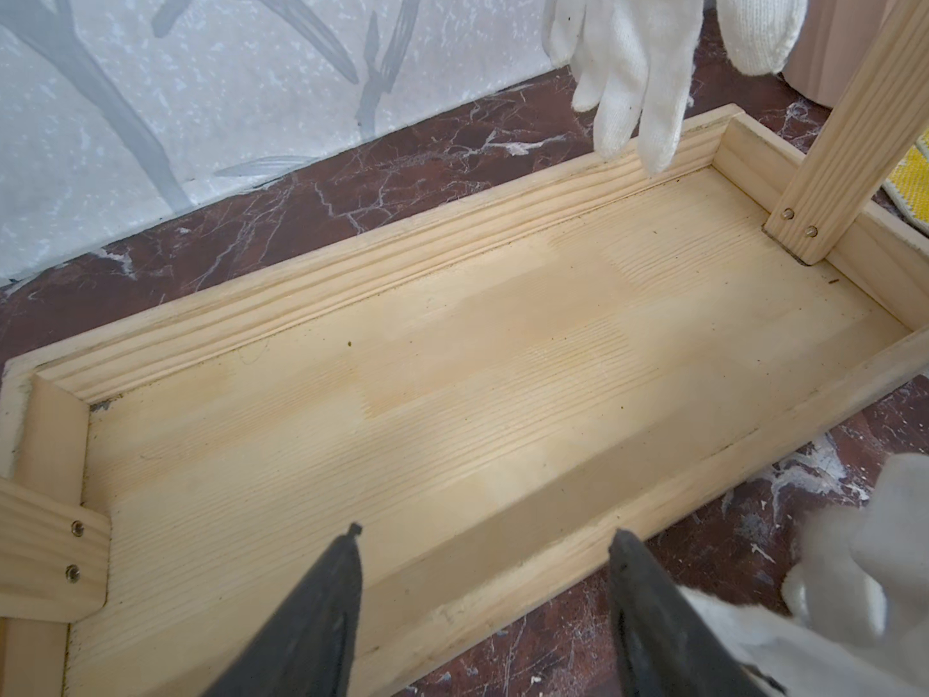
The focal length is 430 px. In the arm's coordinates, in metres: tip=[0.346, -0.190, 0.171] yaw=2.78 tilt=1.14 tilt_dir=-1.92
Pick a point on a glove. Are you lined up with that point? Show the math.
Glove: pixel (636, 28)
Spot straight below the gripper: (490, 612)
Error right in the picture ≈ 0.067 m
Error up in the picture ≈ 0.182 m
Picture right, in the arm's axes = (cos(yaw), sin(yaw)) = (cos(2.78), sin(2.78)) = (-0.935, 0.354)
Picture up, in the arm's axes = (-sin(yaw), cos(yaw)) = (-0.354, -0.935)
Move = error right · picture right + error up · picture up = 0.067 · (-0.935, 0.354) + 0.182 · (-0.354, -0.935) = (-0.127, -0.146) m
Goal = tip + move = (0.346, -0.190) + (-0.127, -0.146) = (0.219, -0.336) m
Distance to move = √((-0.127)² + (-0.146)²) = 0.194 m
Lined up (within 0.02 m)? 0.194 ≥ 0.02, so no
